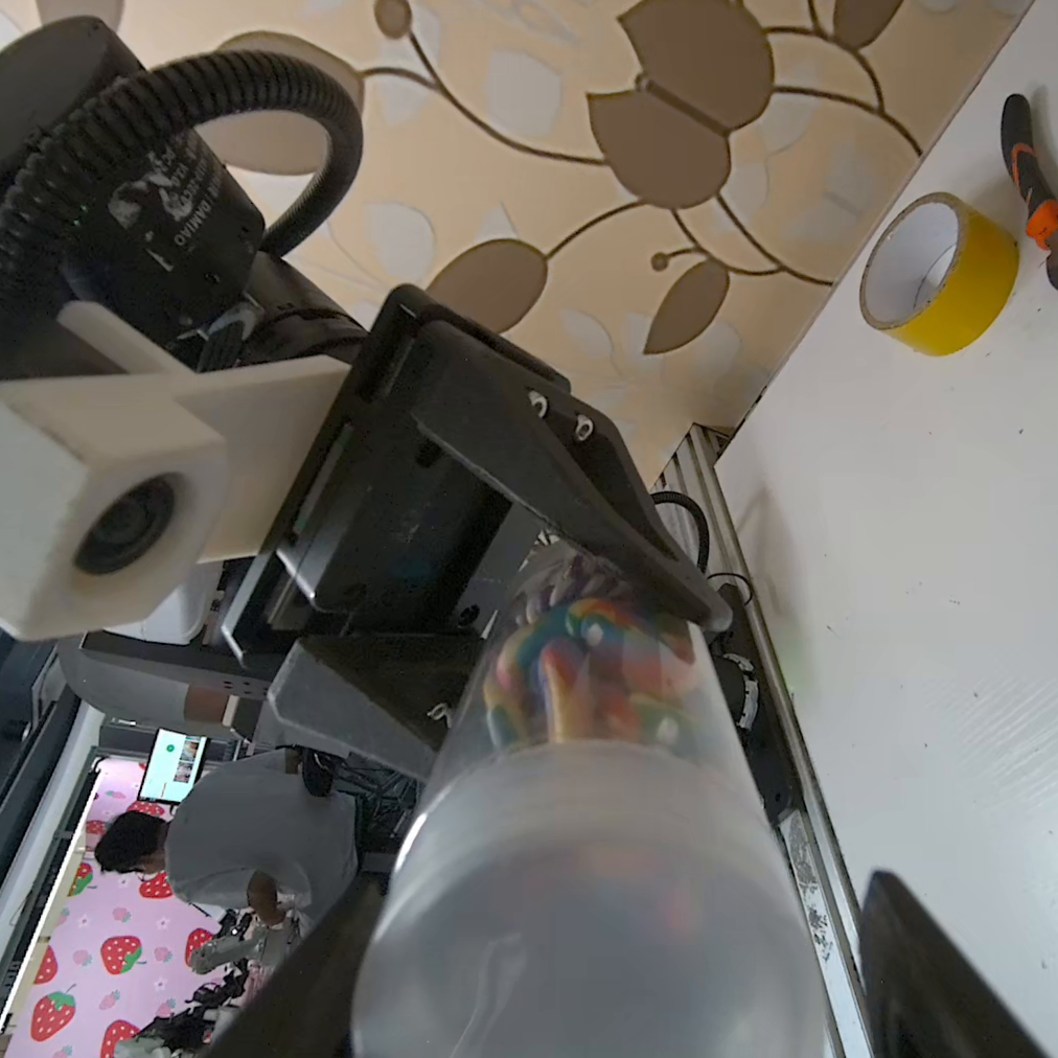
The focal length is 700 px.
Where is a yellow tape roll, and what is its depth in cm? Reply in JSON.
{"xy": [940, 271], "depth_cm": 47.7}
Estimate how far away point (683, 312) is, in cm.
70.0
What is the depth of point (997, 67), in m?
0.50
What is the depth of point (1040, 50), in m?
0.47
